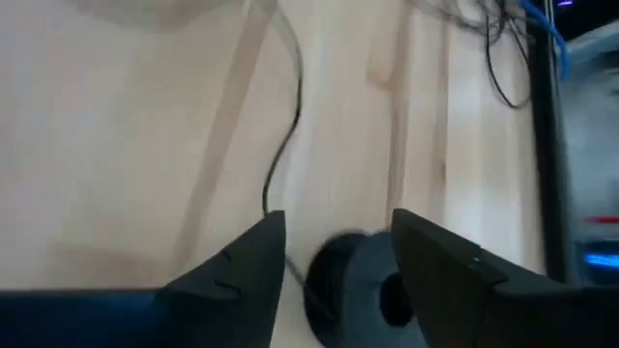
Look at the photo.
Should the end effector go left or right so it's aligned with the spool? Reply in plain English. My answer: right.
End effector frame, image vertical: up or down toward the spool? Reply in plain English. Shift down.
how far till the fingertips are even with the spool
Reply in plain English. 1.4 cm or so.
